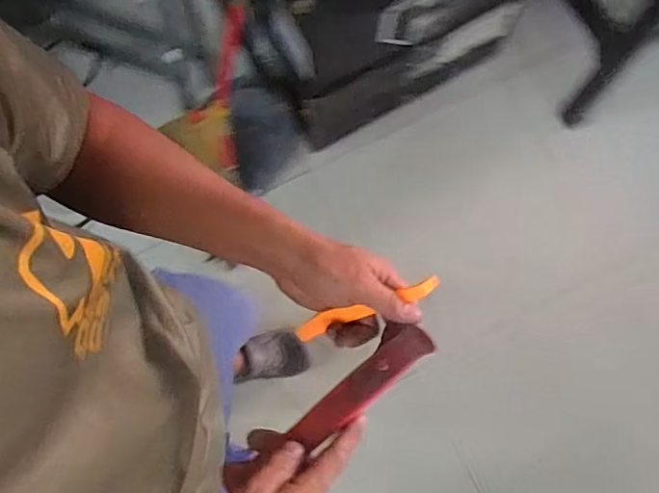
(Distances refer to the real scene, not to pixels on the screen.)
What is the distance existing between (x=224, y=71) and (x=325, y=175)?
0.412 m

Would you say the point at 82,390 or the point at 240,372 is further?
the point at 240,372

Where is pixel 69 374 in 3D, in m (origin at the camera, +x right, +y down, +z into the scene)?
(-0.156, 0.077, 0.331)

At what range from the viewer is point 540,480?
135.6 cm

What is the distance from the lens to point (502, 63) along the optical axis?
1.521 meters

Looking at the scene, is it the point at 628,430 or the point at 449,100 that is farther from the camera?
the point at 449,100

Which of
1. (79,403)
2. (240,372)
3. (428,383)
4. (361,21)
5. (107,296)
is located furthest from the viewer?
(428,383)

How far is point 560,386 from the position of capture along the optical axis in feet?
4.542

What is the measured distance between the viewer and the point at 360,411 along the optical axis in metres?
0.422

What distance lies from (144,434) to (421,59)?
118.2 cm

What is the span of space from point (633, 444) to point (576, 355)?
23.5 centimetres

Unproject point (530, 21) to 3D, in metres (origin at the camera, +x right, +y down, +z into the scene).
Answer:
(0.516, -0.578, 1.417)

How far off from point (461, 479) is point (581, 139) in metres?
0.975

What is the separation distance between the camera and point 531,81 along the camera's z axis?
152.0cm

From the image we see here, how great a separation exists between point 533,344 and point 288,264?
1.126 m

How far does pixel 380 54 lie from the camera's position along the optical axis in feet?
4.034

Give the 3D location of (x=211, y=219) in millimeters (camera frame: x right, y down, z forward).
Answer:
(-97, -23, 454)

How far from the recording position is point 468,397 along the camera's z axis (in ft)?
4.709

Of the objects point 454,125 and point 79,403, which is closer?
point 79,403

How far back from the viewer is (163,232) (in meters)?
0.466

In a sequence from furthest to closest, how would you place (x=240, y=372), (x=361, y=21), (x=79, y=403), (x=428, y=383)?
1. (x=428, y=383)
2. (x=240, y=372)
3. (x=361, y=21)
4. (x=79, y=403)

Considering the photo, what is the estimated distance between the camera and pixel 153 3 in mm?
1637

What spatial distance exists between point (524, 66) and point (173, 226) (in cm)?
132.5
